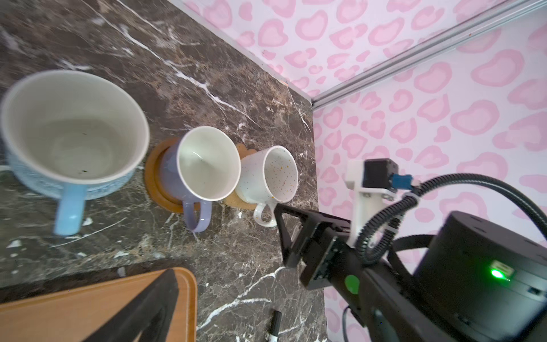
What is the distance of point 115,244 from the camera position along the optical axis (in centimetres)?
23.5

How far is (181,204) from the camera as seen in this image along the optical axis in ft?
0.94

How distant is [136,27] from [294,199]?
437 millimetres

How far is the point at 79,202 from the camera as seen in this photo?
146 millimetres

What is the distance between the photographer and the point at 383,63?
533 millimetres

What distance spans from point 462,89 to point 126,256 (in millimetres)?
711

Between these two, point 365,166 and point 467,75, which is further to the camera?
point 467,75

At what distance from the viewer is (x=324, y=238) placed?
0.631ft

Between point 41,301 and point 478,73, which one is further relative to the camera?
point 478,73

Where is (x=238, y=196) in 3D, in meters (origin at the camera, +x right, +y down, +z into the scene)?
(-0.054, 0.046, 0.362)

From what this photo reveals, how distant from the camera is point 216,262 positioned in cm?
32.2

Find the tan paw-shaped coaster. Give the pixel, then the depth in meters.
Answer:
[234,199], 0.358 meters

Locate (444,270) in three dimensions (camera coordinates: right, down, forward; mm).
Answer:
(120, 63, 129)

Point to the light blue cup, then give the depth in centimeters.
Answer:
(74, 133), 21.5 centimeters

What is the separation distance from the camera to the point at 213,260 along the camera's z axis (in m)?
0.32

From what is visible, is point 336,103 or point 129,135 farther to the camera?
point 336,103

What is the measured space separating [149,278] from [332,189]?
0.54 m

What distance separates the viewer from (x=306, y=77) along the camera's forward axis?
587 millimetres

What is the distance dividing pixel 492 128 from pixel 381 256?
0.46m
